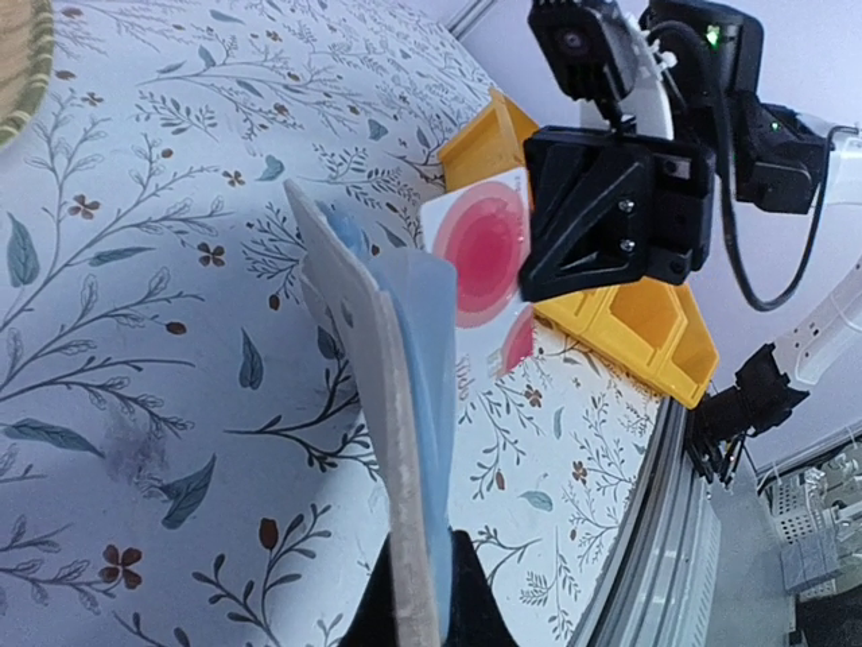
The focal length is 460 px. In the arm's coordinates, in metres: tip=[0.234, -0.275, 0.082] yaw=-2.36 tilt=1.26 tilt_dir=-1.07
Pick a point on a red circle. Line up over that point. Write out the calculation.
Red circle: at (482, 241)
Going straight down, the gripper lands at: (285, 575)
Offset right in the picture ≈ 0.012 m
Offset up in the picture ≈ 0.100 m
Picture right, in the arm's axes = (cos(yaw), sin(yaw)) = (cos(-2.36), sin(-2.36)) = (-0.710, -0.704)
Picture up, in the arm's axes = (-sin(yaw), cos(yaw)) = (0.704, -0.710)
Move = offset right × picture right + offset up × picture up = 0.012 × (-0.710, -0.704) + 0.100 × (0.704, -0.710) = (0.062, -0.079) m
Target = tip + move = (0.234, -0.275) + (0.062, -0.079) = (0.296, -0.354) m
Length of the move = √(0.062² + (-0.079)²) = 0.100 m
Already lined up (within 0.02 m)? 0.100 ≥ 0.02, so no
